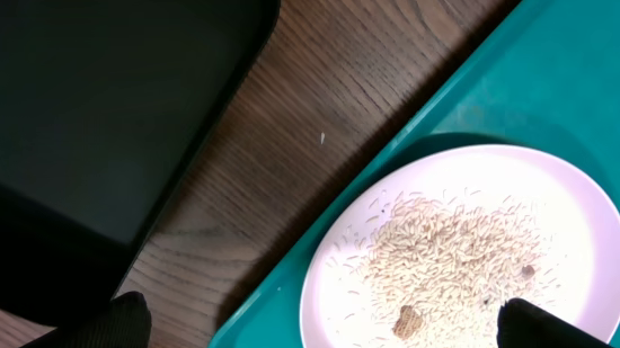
Euclidean distance the surface at (514, 78) to the surface at (127, 118) = 20 centimetres
distance from camera to the surface at (299, 276) = 21 centimetres
camera-to-surface at (298, 258) distance = 20 centimetres
the surface at (555, 8) z distance from camera = 18 centimetres
the surface at (127, 118) depth estimate = 18 centimetres
depth to the surface at (251, 139) = 19 centimetres
sensor-to-surface at (514, 78) distance = 18 centimetres
measured distance the surface at (299, 276) to the surface at (555, 8) = 19 centimetres
